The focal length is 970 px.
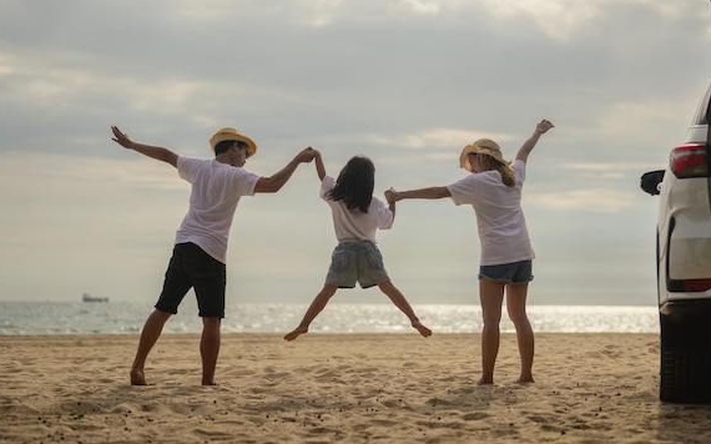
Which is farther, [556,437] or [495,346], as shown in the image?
[495,346]

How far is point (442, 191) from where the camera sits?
27.1ft

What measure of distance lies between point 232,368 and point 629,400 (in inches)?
182

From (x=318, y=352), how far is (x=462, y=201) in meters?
5.80

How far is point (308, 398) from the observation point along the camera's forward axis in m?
7.67

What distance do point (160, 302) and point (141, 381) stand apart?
0.72 metres

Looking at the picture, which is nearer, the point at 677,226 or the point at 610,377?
the point at 677,226

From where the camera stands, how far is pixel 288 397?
7.73 m

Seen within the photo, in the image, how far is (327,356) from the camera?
12801mm

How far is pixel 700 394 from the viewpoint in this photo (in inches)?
267

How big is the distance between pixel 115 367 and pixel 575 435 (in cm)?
603

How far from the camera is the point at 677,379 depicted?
22.1 ft

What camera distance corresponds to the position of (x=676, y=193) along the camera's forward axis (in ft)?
19.6

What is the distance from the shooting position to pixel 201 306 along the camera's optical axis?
8.25 metres

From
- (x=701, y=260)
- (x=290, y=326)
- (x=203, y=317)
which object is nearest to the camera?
(x=701, y=260)

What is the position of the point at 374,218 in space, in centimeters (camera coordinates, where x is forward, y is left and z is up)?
(930, -19, 3)

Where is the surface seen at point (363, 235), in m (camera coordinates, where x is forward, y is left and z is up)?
(9.31, -0.08, -0.13)

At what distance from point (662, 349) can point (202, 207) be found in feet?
13.0

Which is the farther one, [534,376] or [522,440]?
[534,376]

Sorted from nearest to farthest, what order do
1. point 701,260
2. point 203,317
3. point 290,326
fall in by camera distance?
point 701,260, point 203,317, point 290,326

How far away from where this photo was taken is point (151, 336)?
27.3ft

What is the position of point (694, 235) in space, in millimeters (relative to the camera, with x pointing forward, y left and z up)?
(5791, -2022, -78)

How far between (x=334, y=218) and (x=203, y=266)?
170 cm
